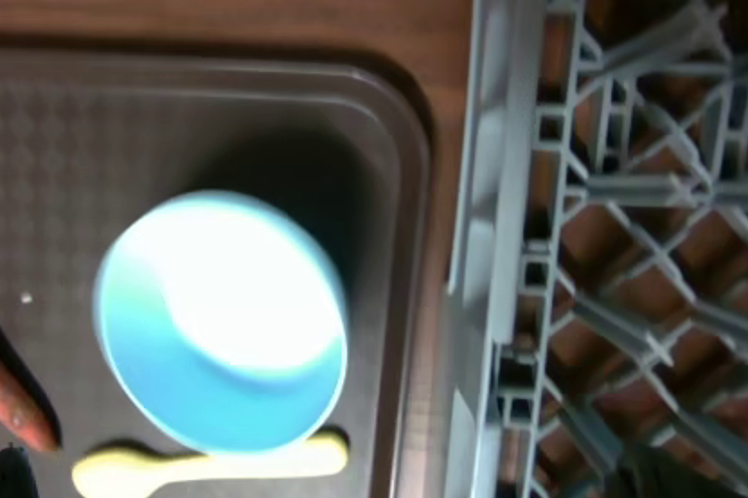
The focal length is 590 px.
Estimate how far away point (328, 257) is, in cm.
29.8
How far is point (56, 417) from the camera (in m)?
0.334
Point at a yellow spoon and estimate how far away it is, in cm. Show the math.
Location: (119, 475)
Endpoints: (74, 481), (345, 462)
Apparent span = √((345 - 74)² + (481 - 462)²) = 272 px
Physical span ≈ 15.6 cm
Depth = focal length · physical span / apparent span = 590 · 15.6 / 272 = 33.8 cm
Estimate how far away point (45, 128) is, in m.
0.306
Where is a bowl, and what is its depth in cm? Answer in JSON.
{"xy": [218, 295], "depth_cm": 29.5}
